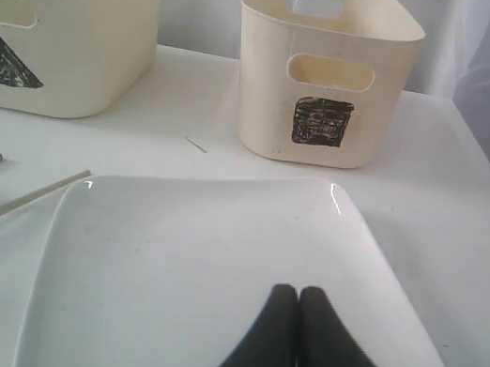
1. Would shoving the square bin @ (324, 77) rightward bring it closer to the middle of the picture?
no
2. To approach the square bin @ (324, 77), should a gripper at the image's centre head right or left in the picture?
right
